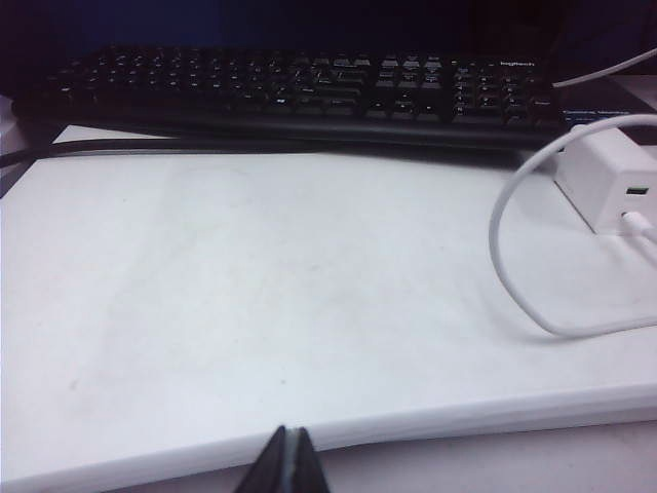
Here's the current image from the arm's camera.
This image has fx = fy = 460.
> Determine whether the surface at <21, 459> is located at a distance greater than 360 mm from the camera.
no
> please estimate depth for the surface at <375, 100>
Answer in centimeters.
37 cm
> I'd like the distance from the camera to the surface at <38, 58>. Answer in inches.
20 in
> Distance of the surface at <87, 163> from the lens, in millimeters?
338 mm
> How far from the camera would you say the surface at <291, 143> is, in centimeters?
36 cm
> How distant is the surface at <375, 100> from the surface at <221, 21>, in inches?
10 in
